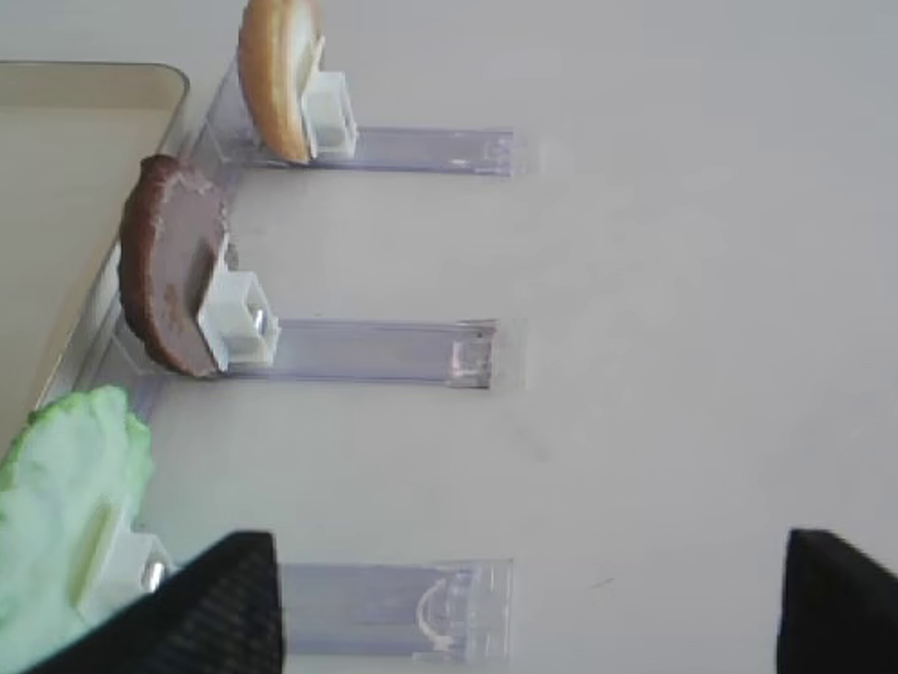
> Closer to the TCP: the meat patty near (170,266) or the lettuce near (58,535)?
The lettuce
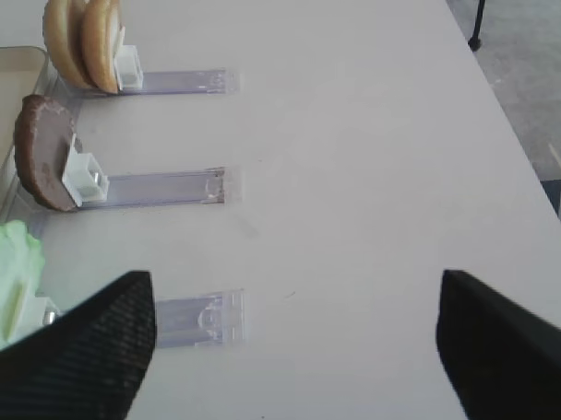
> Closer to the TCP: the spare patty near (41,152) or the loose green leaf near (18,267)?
The loose green leaf
